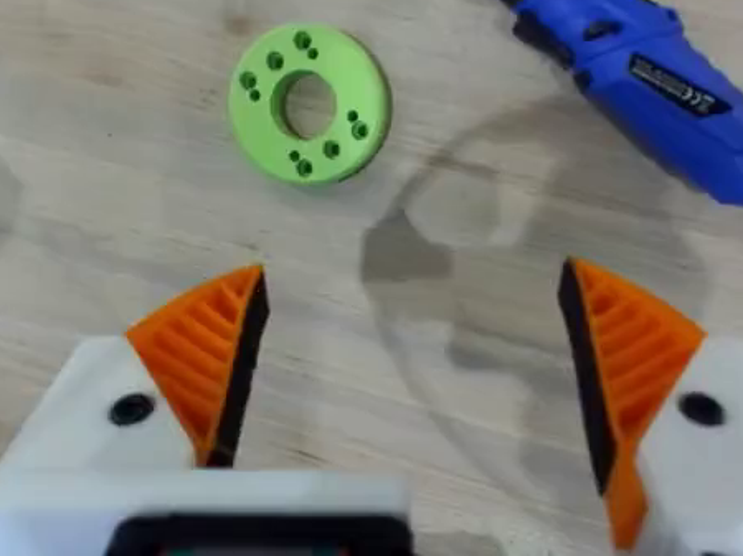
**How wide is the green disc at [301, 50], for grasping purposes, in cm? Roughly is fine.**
9 centimetres.

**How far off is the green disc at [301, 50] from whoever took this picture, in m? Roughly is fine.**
0.33 metres.

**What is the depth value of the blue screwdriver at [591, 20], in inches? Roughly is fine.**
11 inches.

